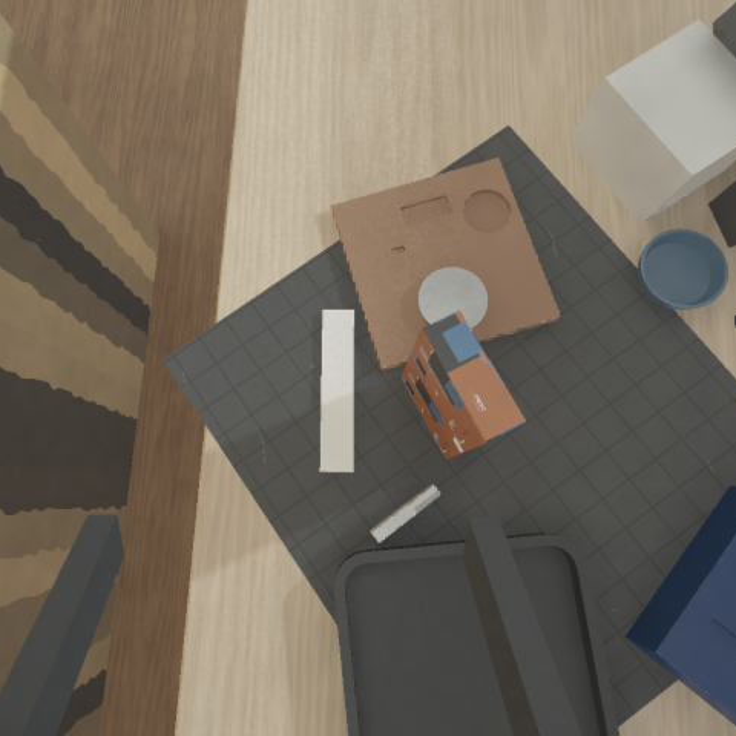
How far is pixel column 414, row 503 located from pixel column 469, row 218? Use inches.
8.4 inches.
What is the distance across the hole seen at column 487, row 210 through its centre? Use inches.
1.4 inches.
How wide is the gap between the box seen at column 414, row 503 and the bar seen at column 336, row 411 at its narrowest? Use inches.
1.5 inches.
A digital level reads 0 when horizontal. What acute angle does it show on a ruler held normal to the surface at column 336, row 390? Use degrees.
90 deg.
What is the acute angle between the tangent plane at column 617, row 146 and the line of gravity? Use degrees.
0 deg.
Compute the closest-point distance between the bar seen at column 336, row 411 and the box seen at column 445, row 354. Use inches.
1.3 inches.
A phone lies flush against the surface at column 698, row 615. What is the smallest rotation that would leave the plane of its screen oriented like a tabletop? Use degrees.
0 deg.
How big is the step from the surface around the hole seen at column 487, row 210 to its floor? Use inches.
0.2 inches.
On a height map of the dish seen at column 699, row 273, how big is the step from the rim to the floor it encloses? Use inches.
0.4 inches.
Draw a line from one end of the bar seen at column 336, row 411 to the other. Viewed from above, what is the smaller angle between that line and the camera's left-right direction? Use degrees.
90 deg.
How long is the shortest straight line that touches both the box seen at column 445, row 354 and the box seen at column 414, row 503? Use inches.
0.8 inches.
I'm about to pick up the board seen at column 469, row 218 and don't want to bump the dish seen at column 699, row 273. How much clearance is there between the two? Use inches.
2.4 inches.
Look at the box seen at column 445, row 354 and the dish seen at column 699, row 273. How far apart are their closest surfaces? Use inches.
6.1 inches.
